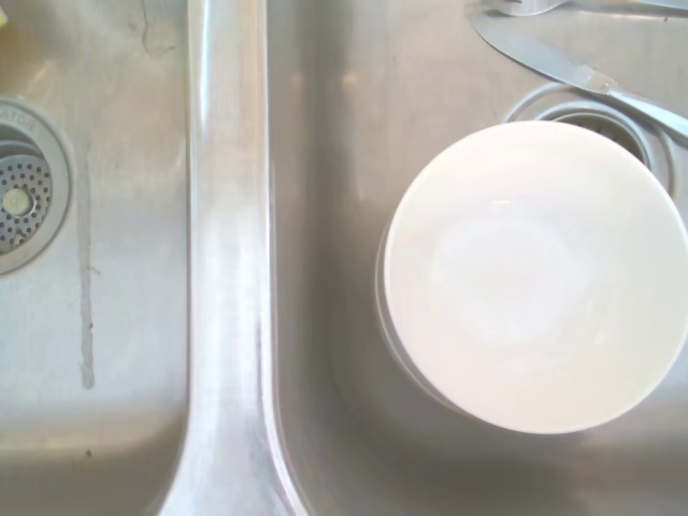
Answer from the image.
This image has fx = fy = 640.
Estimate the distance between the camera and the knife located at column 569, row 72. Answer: Estimated at 17.0 inches.
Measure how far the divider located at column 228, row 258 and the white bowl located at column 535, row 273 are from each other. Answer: They're about 7.4 inches apart.
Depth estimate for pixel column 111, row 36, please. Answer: It's roughly 17.1 inches from the lens.
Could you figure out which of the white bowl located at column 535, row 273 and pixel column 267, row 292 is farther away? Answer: The white bowl located at column 535, row 273 is more distant.
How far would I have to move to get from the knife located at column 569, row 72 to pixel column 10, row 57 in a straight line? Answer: approx 14.7 inches
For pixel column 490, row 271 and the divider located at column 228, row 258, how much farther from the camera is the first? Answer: Around 4.8 inches deeper.
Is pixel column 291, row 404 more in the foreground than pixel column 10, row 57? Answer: yes
